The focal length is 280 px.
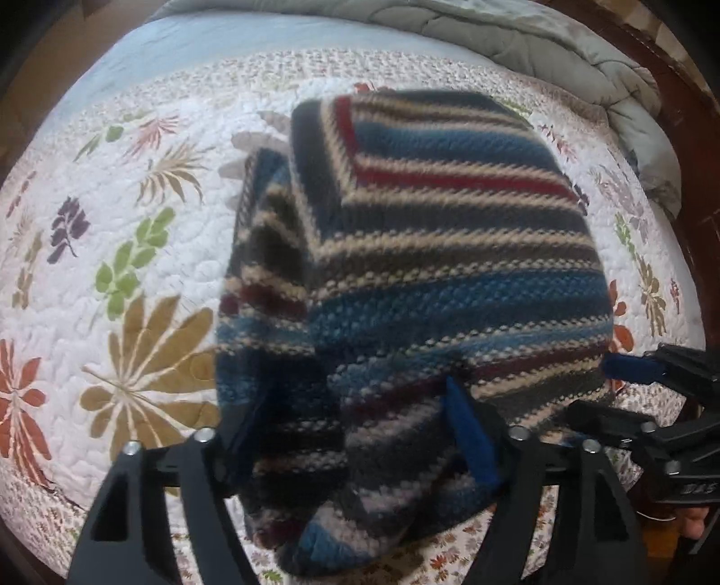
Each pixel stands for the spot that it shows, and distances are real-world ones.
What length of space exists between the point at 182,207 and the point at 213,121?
0.129 m

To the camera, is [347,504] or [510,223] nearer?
[347,504]

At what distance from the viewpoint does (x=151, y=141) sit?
200 mm

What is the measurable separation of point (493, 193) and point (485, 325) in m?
0.069

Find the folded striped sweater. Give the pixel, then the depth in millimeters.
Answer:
[432, 270], 107 millimeters

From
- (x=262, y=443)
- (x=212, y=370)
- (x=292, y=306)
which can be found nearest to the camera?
(x=262, y=443)

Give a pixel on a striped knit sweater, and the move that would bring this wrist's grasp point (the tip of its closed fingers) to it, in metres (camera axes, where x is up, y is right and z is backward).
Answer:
(450, 252), offset (0.057, 0.038, 0.021)

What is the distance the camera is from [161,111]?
0.223 meters

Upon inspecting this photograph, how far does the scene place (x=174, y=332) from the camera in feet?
0.488

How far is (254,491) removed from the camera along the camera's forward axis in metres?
0.090

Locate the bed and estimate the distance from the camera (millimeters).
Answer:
(135, 252), 159 millimeters

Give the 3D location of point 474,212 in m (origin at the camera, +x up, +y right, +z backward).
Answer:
(0.044, 0.054, -0.117)

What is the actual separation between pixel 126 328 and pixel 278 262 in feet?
0.437

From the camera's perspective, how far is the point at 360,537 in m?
0.067

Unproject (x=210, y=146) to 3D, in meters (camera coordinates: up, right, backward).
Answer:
(0.153, -0.143, -0.202)

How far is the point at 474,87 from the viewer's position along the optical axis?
32.5 cm

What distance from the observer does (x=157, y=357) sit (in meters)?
0.141

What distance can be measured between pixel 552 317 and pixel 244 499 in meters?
0.163

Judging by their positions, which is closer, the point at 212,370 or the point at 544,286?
the point at 544,286

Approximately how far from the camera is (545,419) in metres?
0.101
